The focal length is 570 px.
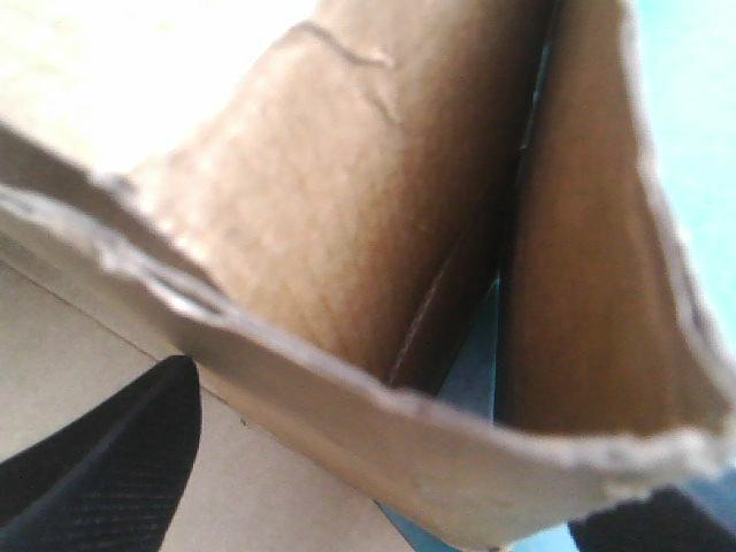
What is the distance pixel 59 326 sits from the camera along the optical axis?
0.24 metres

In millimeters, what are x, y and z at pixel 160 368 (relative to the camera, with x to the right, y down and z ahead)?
(-39, 23, 109)

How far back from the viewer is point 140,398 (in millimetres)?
97

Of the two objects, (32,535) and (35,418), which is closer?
(32,535)

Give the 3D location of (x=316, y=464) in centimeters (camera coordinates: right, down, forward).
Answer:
(-1.8, 7.8, 20.7)

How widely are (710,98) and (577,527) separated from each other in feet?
0.78

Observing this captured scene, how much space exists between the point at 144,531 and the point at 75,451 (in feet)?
0.08

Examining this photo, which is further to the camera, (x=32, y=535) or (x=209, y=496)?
(x=209, y=496)

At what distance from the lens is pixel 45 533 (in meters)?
0.07

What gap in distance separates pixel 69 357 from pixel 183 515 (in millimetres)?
82

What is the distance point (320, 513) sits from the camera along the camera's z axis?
0.20 m

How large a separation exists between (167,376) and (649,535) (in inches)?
3.23

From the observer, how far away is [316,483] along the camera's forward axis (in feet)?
0.67

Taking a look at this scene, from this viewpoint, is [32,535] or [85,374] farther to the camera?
[85,374]

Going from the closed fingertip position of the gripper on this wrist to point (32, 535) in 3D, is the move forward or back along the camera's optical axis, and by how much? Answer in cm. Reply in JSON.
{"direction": "back", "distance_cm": 5.9}

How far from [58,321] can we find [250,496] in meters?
0.11

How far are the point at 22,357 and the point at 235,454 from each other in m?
0.10

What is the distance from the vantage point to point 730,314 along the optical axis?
22.2 cm

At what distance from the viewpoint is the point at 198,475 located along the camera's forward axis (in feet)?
0.69

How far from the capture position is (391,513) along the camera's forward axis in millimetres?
197

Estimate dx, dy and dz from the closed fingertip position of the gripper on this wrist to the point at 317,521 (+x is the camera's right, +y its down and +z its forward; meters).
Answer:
(-0.018, 0.063, 0.077)

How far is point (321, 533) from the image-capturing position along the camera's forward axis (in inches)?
7.77

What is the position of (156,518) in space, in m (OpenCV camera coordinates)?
(-0.037, 0.048, 0.101)

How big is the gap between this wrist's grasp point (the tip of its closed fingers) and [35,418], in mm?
171
